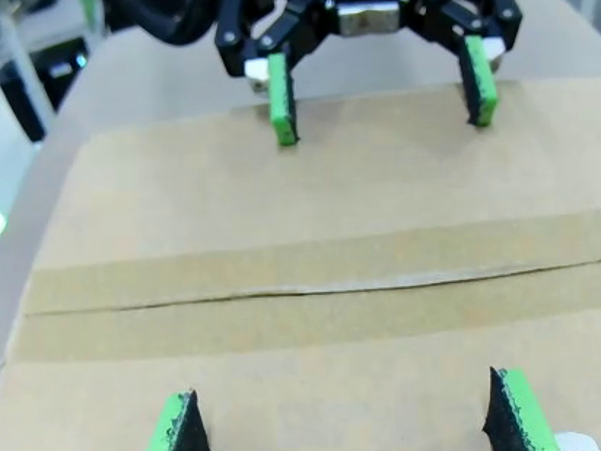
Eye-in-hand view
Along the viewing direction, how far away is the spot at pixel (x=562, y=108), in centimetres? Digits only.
24.2

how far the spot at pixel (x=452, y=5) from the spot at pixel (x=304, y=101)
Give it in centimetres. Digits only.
9.3

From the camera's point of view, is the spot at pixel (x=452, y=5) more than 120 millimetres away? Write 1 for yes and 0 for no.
1

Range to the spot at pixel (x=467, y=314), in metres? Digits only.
0.161

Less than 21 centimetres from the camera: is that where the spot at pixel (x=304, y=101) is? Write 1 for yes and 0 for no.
0

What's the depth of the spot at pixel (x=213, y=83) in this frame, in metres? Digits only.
0.502

